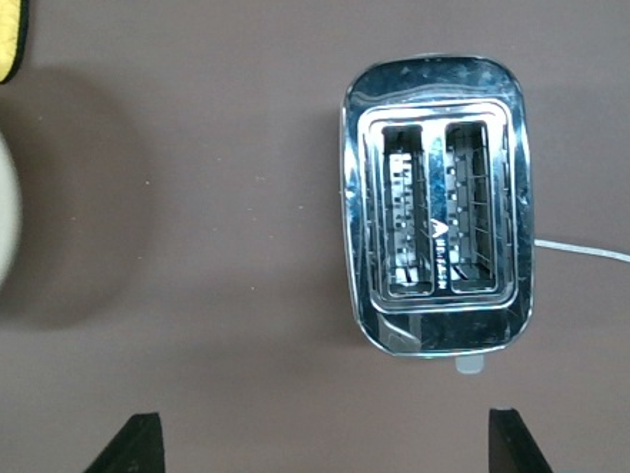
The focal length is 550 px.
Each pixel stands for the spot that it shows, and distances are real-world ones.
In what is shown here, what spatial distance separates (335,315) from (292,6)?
355 millimetres

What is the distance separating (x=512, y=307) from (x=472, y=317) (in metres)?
0.034

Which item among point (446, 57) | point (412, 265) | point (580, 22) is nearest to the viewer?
point (446, 57)

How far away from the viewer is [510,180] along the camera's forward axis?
0.435 meters

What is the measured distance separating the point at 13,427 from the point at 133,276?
243mm

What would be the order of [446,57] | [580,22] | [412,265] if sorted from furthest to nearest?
[580,22] → [412,265] → [446,57]

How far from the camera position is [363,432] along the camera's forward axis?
0.654 m

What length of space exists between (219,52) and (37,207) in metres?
0.283

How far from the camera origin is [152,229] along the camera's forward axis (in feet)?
2.177

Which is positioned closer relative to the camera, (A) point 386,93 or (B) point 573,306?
(A) point 386,93

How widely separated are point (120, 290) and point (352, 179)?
358 mm

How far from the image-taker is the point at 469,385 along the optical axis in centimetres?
63.2

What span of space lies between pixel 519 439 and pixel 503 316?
0.336 metres

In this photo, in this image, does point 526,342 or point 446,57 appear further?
point 526,342

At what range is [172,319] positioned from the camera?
2.200 feet

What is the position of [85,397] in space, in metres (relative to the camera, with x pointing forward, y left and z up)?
(0.693, 0.275, -0.194)

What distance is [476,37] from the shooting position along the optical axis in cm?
59.5

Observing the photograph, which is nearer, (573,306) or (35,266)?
(573,306)

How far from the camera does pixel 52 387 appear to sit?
0.698m

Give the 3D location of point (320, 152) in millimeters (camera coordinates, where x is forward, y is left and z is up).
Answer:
(630, -7, 96)

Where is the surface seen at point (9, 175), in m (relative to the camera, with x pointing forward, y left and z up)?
(0.603, 0.319, 0.065)

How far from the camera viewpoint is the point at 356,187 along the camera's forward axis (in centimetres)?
45.3

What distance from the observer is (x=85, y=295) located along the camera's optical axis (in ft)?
2.235
